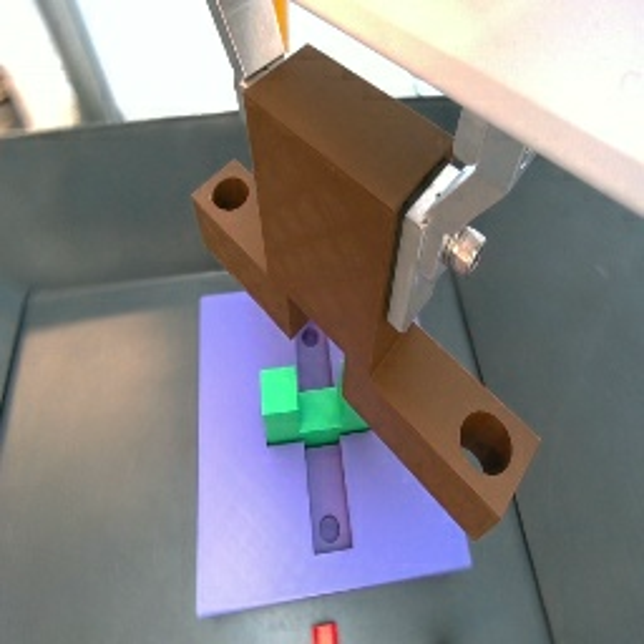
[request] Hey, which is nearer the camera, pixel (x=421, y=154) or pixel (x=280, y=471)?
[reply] pixel (x=421, y=154)
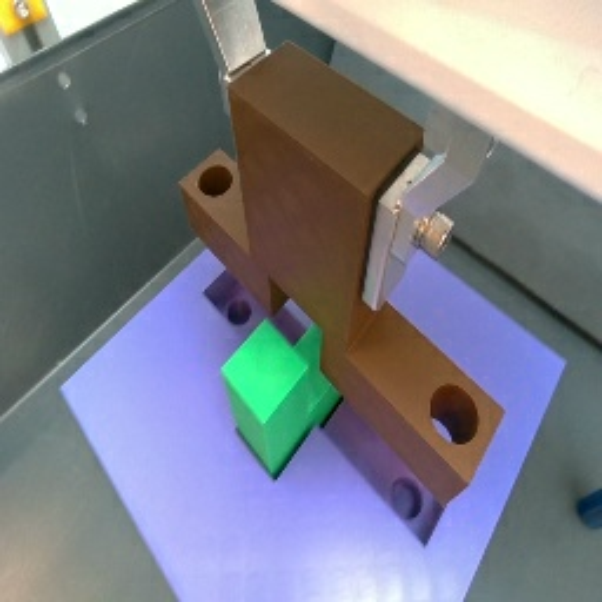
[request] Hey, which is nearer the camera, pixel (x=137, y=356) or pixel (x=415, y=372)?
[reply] pixel (x=415, y=372)
